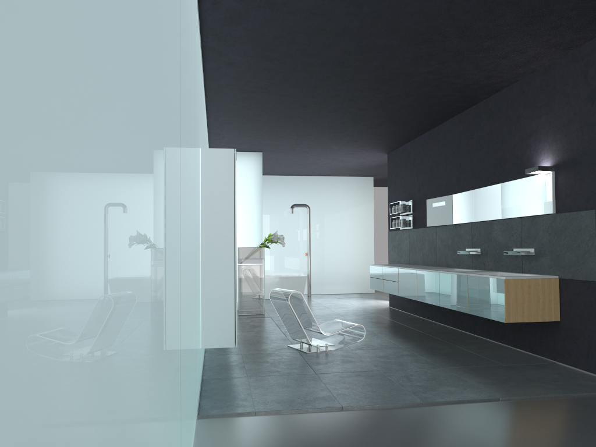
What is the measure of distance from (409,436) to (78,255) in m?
3.87

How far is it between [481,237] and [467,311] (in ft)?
5.17

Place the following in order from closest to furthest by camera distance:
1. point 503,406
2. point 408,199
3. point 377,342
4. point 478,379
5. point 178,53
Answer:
point 178,53 < point 503,406 < point 478,379 < point 377,342 < point 408,199

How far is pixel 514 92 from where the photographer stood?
7.36 metres

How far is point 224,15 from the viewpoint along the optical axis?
5165mm

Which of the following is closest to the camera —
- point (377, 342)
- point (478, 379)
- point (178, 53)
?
point (178, 53)

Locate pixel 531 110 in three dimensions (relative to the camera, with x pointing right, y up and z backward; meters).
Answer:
(3.15, 1.68, -6.98)

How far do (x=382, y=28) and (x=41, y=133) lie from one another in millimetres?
5532

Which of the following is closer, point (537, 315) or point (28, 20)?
point (28, 20)

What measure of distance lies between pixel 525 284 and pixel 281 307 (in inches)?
126

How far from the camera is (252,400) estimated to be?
4925 millimetres

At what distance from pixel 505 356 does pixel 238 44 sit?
5196mm

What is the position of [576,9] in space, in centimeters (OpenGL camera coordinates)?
(274, 222, -508)

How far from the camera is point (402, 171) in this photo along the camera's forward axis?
38.7ft

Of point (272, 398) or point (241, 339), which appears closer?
point (272, 398)

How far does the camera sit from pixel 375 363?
6482 mm

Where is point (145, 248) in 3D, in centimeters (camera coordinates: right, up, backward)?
(-38, -3, -129)

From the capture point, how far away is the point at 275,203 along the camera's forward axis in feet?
53.3

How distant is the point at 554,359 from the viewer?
256 inches

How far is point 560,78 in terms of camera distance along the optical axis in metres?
6.38

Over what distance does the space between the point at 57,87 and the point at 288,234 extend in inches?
618

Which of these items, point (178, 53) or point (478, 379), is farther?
point (478, 379)

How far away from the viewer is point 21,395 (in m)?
0.47
